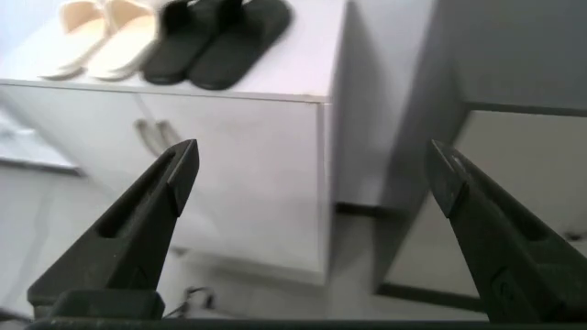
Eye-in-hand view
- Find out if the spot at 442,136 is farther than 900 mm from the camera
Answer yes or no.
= No
